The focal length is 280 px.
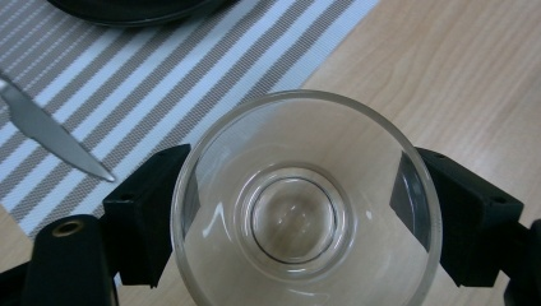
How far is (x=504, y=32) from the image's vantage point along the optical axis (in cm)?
19.1

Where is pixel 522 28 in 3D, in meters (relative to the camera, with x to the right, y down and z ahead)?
(0.175, -0.086, 0.190)

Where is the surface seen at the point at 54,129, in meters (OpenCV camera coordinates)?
(-0.156, -0.017, 0.198)

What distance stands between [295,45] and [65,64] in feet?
0.586

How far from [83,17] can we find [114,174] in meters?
0.116

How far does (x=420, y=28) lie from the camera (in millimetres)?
197

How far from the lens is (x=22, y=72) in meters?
0.215

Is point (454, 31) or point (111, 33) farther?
point (111, 33)

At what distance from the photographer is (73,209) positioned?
18.6 centimetres

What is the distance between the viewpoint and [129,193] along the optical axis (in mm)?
69

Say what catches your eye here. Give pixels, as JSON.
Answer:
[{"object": "clear glass", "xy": [306, 204]}]

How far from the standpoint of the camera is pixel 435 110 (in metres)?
0.182

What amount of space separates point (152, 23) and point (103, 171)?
0.108 metres

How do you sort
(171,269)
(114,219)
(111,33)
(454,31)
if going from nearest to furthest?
(114,219) < (171,269) < (454,31) < (111,33)

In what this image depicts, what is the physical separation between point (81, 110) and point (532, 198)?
305mm

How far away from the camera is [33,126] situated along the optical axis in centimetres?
20.0

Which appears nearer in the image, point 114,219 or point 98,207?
point 114,219

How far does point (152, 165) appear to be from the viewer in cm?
8.4
